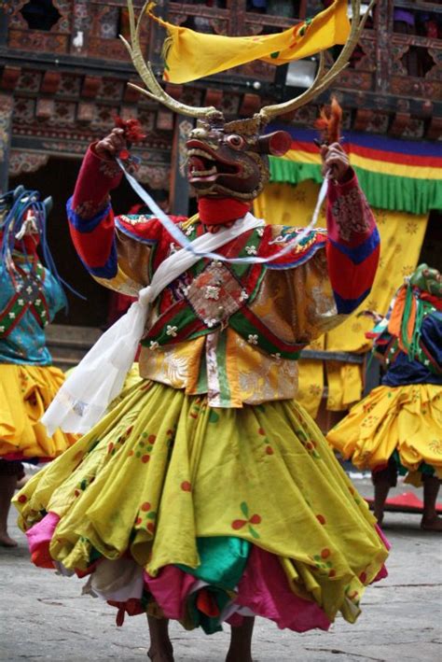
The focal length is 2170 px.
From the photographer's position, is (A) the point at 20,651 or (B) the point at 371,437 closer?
(A) the point at 20,651

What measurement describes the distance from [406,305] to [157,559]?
8241mm

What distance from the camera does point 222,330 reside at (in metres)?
6.36

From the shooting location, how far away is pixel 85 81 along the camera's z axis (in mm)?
19782

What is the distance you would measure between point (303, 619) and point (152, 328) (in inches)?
45.1

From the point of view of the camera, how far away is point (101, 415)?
677cm

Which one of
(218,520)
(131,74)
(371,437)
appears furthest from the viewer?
(131,74)

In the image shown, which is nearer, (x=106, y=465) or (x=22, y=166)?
(x=106, y=465)

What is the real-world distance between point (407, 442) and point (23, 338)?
10.5 feet

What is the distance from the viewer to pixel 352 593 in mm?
5960

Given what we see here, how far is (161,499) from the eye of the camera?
19.3 feet

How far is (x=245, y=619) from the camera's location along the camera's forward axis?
6227 mm

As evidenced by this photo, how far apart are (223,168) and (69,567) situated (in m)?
1.35

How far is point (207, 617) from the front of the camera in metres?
5.82

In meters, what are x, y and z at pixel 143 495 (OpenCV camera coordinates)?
(-0.21, 0.45, 5.90)

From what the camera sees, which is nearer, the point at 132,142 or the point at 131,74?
the point at 132,142

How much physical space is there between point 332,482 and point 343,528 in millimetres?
212

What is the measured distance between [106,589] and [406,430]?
25.7 feet

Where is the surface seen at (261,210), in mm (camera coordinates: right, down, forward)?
(388, -1151, 20739)

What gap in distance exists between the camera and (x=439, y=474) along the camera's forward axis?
13392mm

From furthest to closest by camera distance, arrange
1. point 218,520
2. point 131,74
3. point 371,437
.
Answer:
point 131,74 > point 371,437 > point 218,520

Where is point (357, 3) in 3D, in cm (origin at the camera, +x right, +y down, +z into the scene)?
(39, -94, 626)

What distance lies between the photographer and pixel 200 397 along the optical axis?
20.6 feet
